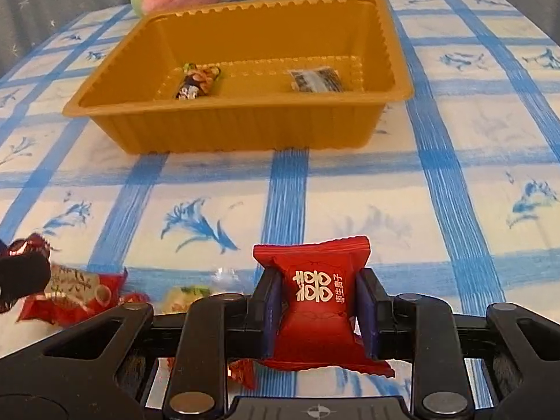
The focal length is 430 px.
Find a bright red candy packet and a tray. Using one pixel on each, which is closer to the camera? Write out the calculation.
Bright red candy packet: at (317, 324), depth ≈ 11.9 cm
Tray: at (253, 110), depth ≈ 30.4 cm
Compare the depths: 11.9 < 30.4
Closer: bright red candy packet
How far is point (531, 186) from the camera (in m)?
0.291
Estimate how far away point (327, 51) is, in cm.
45.5
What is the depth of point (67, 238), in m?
0.282
